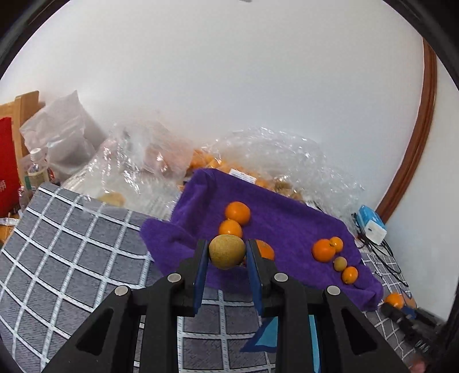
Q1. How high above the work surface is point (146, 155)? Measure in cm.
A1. 3.7 centimetres

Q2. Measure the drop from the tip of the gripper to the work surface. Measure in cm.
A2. 7.8 centimetres

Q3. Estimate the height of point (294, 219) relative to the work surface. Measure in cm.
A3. 0.0 centimetres

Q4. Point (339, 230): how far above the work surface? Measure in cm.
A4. 1.6 centimetres

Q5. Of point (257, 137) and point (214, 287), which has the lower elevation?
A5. Point (214, 287)

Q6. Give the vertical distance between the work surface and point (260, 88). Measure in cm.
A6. 20.5 centimetres

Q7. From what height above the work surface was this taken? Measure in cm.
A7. 17.8 centimetres

